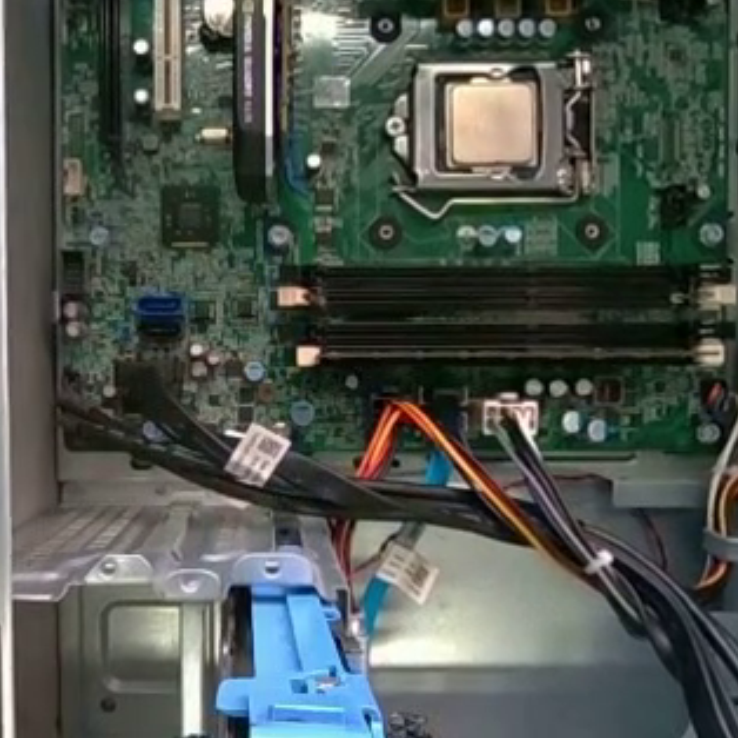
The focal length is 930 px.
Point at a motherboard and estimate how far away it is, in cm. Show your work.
Pixel: (396, 144)
Edge pixels: (62, 149), (729, 149)
Size in the image = 729 - 62 = 667 px
Real size ≈ 24.6 cm
Depth = focal length · real size / size in the image = 930 · 24.6 / 667 = 34.3 cm
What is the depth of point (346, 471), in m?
0.344
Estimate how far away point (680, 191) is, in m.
0.331
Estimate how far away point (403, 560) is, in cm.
30.8
